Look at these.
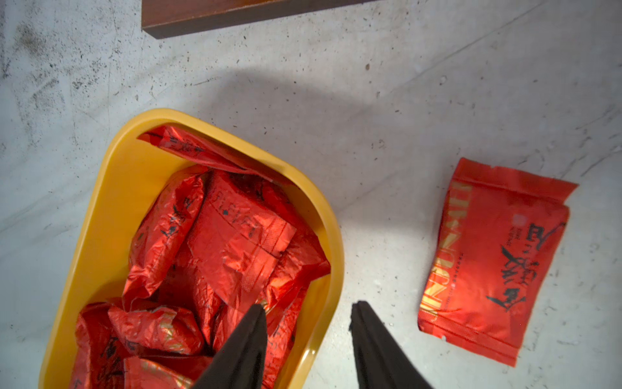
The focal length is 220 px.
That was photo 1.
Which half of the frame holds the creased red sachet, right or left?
Left.
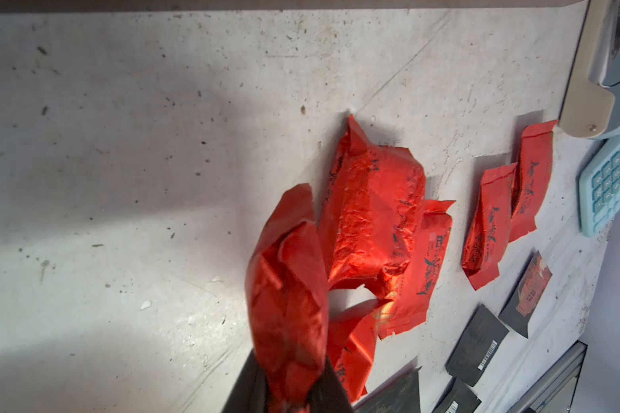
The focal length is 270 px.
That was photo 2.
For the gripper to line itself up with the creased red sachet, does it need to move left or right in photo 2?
Right.
